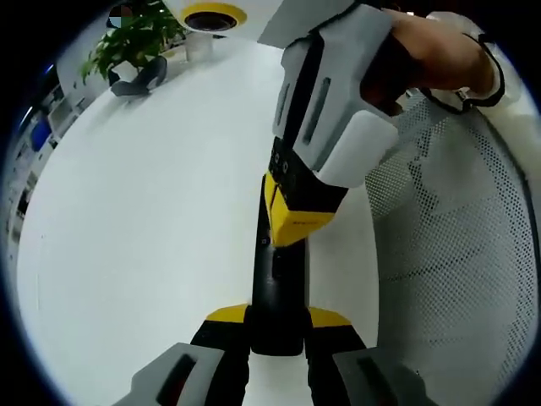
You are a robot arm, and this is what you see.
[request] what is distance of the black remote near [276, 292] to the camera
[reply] about 11.5 cm
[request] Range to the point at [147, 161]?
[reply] about 17.8 cm
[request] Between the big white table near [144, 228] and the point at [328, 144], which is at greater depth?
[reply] the big white table near [144, 228]
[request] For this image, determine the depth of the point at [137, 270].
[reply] about 12.4 cm
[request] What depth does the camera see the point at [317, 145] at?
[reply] about 5.6 cm
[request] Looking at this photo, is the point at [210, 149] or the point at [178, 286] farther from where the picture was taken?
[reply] the point at [210, 149]
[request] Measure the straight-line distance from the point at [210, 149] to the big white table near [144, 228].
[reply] about 11.6 cm
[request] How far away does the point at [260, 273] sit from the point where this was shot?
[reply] about 12.5 cm
